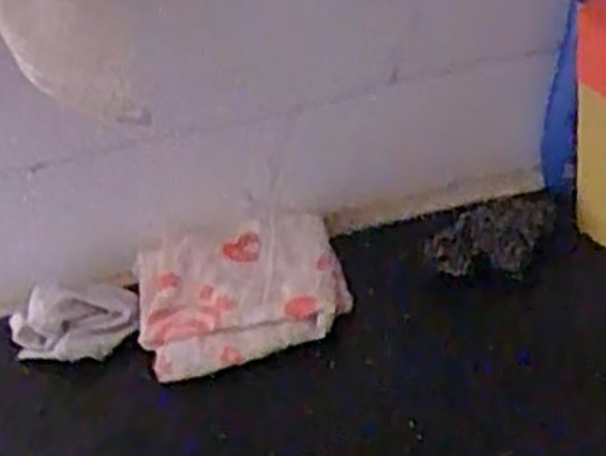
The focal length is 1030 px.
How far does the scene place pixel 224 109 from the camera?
81.3 centimetres

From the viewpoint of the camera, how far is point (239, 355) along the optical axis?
0.766m

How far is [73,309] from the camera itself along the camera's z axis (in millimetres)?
812

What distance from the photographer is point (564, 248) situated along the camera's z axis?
2.649 feet

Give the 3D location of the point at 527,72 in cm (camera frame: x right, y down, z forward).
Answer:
(17.7, -12.3, 79.6)

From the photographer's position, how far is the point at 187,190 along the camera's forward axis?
0.820 m

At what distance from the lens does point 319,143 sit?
0.845 meters

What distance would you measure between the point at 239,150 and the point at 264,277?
11.0 cm

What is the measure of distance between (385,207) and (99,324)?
0.248 meters

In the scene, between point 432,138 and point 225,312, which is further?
point 432,138

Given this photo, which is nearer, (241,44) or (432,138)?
(241,44)

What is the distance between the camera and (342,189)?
2.832ft

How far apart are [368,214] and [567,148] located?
0.575ft

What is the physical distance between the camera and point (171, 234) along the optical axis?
827 mm

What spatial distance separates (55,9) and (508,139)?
451 millimetres

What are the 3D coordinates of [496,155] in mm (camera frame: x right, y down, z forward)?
(174, -65, 909)

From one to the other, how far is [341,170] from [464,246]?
0.399ft

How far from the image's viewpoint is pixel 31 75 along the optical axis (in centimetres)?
56.8

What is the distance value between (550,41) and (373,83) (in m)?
0.155

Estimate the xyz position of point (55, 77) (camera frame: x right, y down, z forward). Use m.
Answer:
(-0.132, -0.081, 0.564)
